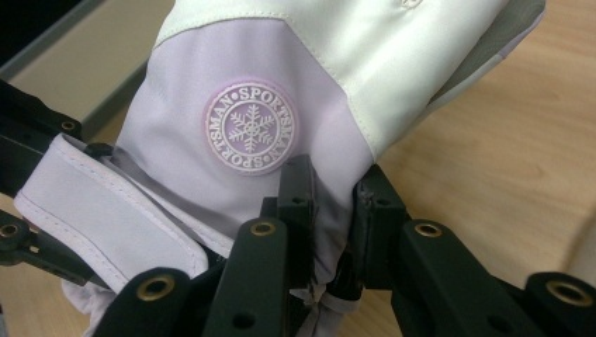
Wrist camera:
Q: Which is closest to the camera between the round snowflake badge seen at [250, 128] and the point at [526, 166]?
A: round snowflake badge seen at [250, 128]
